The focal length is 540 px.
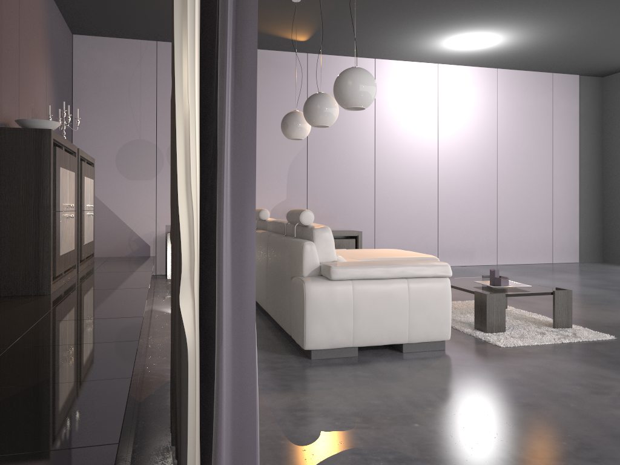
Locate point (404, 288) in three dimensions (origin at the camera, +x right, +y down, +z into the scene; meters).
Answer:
(0.56, 0.49, 3.18)

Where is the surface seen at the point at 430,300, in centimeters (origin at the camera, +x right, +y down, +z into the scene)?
(72, 57, 321)

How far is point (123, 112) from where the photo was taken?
6.77 m

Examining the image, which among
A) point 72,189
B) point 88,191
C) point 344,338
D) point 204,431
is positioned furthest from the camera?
point 88,191

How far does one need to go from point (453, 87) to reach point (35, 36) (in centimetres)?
560

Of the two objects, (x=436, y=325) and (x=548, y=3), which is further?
(x=548, y=3)

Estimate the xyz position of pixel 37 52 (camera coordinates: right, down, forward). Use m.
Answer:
(-2.45, -1.38, 4.83)

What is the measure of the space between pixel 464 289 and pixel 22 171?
314 cm

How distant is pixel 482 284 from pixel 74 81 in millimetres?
5359

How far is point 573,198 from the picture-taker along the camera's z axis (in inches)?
336

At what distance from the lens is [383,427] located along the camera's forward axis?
2.11 meters

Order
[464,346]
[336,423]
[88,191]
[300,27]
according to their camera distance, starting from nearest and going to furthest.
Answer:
1. [336,423]
2. [464,346]
3. [88,191]
4. [300,27]

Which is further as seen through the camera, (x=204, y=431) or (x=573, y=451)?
(x=573, y=451)

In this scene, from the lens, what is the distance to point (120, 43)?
6.76m

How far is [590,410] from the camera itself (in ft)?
7.56

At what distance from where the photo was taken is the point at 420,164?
7844 millimetres

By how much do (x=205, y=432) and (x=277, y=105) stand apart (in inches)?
235

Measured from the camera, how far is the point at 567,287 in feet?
19.2

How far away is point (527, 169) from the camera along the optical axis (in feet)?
27.3

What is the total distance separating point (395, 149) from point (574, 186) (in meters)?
3.13

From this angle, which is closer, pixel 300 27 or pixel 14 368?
pixel 14 368

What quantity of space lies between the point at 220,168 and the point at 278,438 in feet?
3.82

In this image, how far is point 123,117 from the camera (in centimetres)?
677
